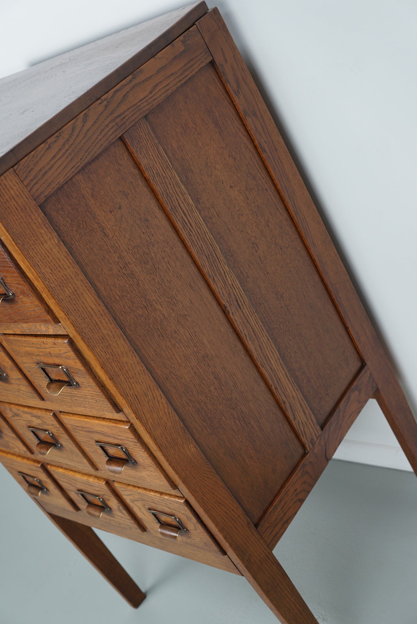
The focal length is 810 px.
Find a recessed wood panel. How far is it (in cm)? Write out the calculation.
Position in the image: (175, 325)
Edges: (82, 172), (275, 490)
Apparent span = √((275 − 82)² + (490 − 172)²) = 372 px
True span ≈ 55.5 cm
Distance from the camera = focal length × true span / apparent span = 810 × 55.5 / 372 = 120.8 cm
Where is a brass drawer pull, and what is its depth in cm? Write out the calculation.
Position in the image: (57, 383)
Edges: (36, 364), (78, 387)
Apparent span = √((78 − 36)² + (387 − 364)²) = 48 px
True span ≈ 7.3 cm
Distance from the camera = focal length × true span / apparent span = 810 × 7.3 / 48 = 123.2 cm
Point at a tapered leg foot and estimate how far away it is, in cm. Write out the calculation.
Position in the image: (100, 558)
Edges: (51, 513), (141, 602)
Apparent span = √((141 − 51)² + (602 − 513)²) = 127 px
True span ≈ 28.3 cm
Distance from the camera = focal length × true span / apparent span = 810 × 28.3 / 127 = 180.5 cm
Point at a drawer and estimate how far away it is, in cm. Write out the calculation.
Position in the image: (118, 452)
Edges: (62, 413), (177, 491)
Apparent span = √((177 − 62)² + (491 − 413)²) = 139 px
True span ≈ 21.6 cm
Distance from the camera = focal length × true span / apparent span = 810 × 21.6 / 139 = 125.9 cm
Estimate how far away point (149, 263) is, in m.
1.179
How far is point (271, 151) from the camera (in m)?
1.364
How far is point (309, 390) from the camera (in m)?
1.398
